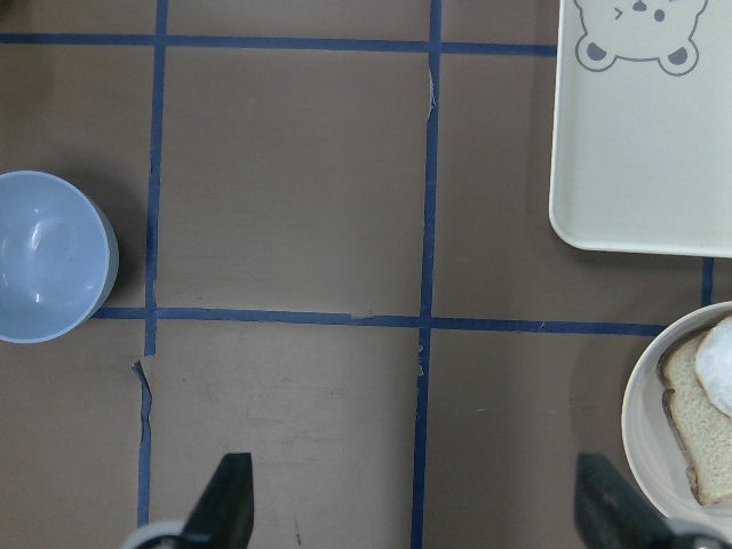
The bread lies to the gripper's right.
The horizontal offset in the image from the tool tip to the plate seen at x=654, y=454 is 231 mm right.
The left/right displacement of the egg relative to the tool tip is 270 mm right.
Measured along the approach axis, the fingertips are short of the plate seen at x=654, y=454 by 278 mm.
The forward offset of the egg from the gripper's fingertips along the gripper's pointing direction is 269 mm.
